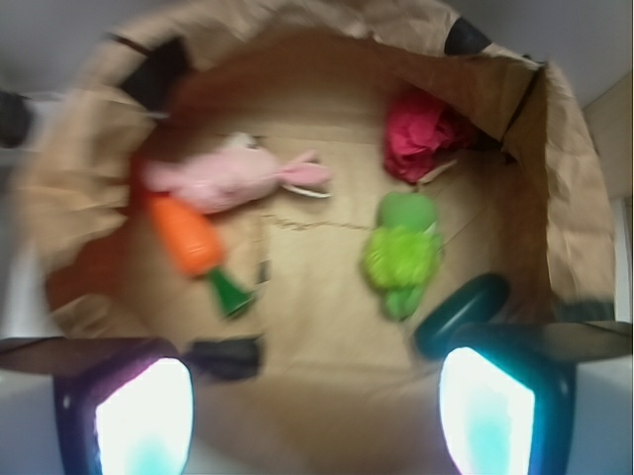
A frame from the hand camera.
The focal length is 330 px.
Find the green animal and give the pixel.
401,252
How far into the scene is the pink plush rabbit, counting from the camera, in centimetres?
Approximately 19.5 centimetres.
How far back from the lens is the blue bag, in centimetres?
No blue bag in this image.
